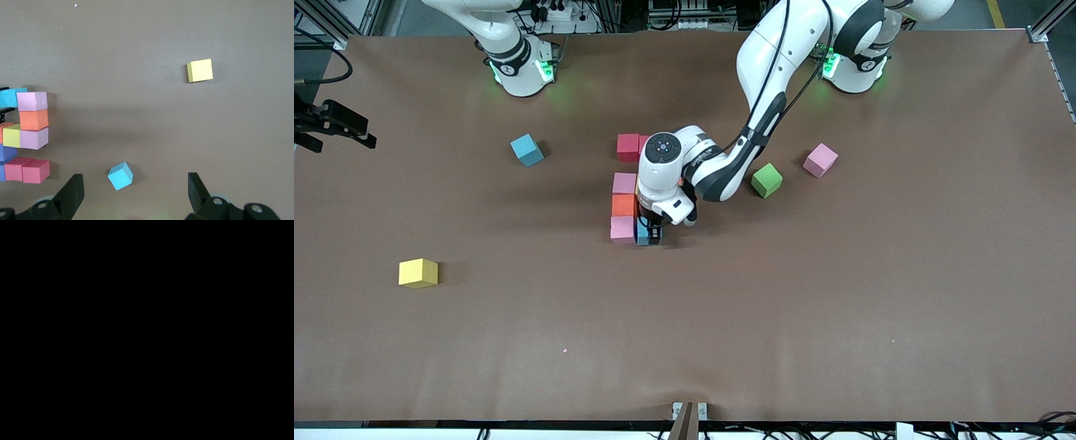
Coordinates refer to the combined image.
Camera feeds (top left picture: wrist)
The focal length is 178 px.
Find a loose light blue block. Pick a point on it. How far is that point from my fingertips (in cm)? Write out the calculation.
Where the fingertips would meet: at (136, 175), depth ≈ 16.4 cm
Loose light blue block: at (120, 175), depth ≈ 58.7 cm
Forward = object depth − fingertip depth = 58.7 − 16.4 = 42.3 cm
Right of the fingertips ≈ -7.9 cm
Down from the fingertips ≈ 15.6 cm
Total distance = √(forward² + right² + down²) = √(42.3² + (-7.9)² + 15.6²) = 45.8 cm
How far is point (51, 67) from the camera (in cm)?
59.8
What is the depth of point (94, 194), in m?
0.67
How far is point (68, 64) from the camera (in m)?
0.59
